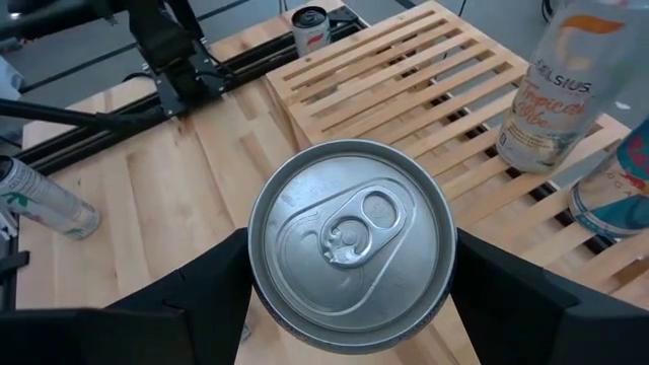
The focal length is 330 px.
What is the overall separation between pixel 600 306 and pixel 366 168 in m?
0.062

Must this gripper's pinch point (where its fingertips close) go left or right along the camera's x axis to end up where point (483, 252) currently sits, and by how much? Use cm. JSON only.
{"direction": "right", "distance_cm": 3.1}

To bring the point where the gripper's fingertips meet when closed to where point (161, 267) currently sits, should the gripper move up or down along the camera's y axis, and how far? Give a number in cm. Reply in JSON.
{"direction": "down", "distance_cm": 10.1}

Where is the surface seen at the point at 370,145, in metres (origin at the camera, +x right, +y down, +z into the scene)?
(0.015, -0.012, 0.101)

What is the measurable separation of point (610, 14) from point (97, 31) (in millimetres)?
3292

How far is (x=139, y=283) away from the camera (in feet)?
1.519

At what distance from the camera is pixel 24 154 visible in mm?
617

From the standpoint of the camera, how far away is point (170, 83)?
2.001 ft

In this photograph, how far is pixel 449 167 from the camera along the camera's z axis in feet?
0.982

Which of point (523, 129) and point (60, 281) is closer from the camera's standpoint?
point (523, 129)

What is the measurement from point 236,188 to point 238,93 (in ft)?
0.743

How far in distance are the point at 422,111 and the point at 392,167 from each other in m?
0.278

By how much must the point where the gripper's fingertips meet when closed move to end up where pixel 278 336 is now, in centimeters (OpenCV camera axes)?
(-6.3, 16.6, 28.9)

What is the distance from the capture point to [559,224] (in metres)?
0.260

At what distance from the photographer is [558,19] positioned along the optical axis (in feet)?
0.639

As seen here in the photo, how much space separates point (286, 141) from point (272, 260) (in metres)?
0.486

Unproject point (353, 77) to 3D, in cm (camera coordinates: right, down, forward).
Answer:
(3.8, -12.7, 38.4)

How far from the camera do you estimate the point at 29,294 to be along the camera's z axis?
478mm

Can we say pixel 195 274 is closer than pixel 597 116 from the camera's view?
Yes

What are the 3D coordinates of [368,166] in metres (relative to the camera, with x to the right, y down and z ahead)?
(0.015, -0.006, 0.100)

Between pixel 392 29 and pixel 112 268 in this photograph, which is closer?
pixel 392 29

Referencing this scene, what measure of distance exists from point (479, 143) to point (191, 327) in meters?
0.310

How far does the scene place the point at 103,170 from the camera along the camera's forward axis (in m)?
0.594

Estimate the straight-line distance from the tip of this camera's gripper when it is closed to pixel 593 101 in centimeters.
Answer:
20.6

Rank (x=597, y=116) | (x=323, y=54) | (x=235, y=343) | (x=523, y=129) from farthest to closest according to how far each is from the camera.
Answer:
1. (x=323, y=54)
2. (x=523, y=129)
3. (x=597, y=116)
4. (x=235, y=343)

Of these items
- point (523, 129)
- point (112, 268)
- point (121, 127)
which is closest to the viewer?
point (523, 129)

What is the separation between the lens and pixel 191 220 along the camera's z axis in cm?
50.8
